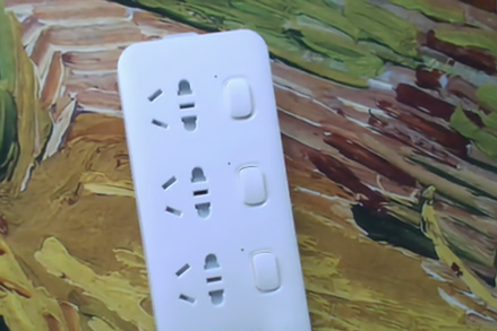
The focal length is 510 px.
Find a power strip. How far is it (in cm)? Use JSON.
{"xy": [196, 78], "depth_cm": 23.8}
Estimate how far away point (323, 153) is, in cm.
27.6
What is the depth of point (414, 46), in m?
0.282
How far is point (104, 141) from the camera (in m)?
0.264
